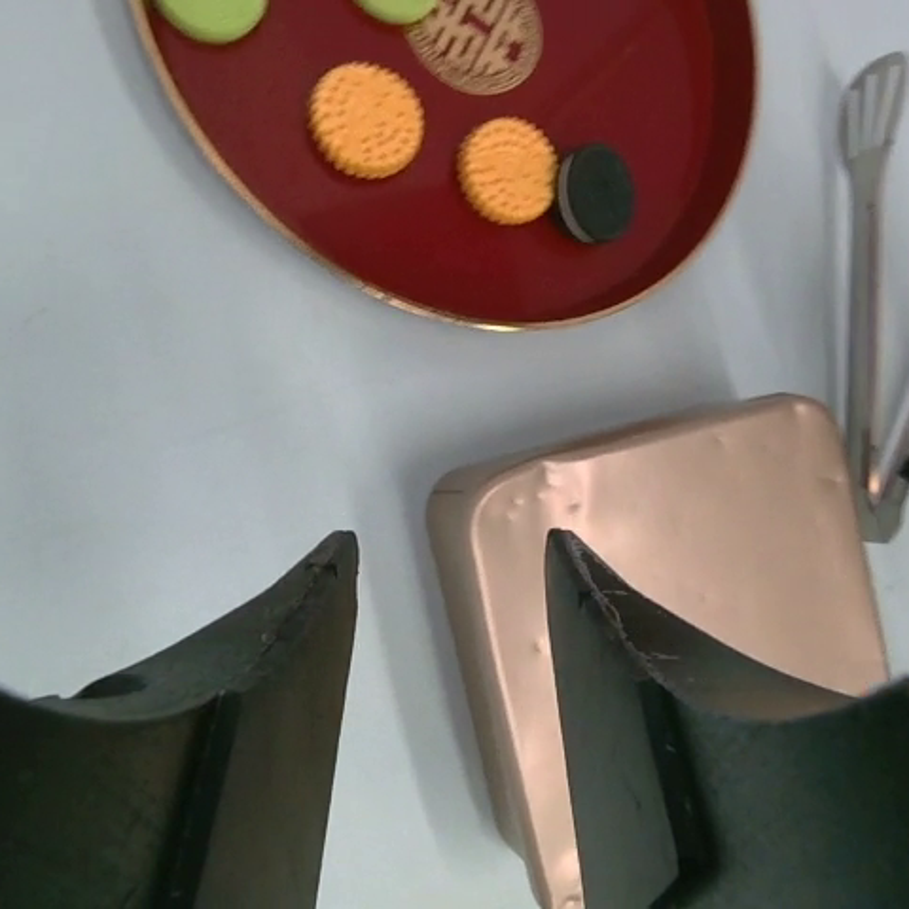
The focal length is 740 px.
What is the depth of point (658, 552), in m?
0.29
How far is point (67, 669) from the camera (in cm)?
27.4
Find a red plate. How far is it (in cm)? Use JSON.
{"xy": [648, 76], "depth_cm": 37.7}
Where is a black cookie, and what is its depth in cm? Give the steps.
Position in the image: (593, 209)
Endpoints: (594, 144), (594, 241)
Span in the image = 241 - 144 = 97 px
Physical span ~ 4.4 cm
Depth = focal length * physical span / span in the image = 740 * 4.4 / 97 = 33.6 cm
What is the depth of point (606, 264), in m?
0.36
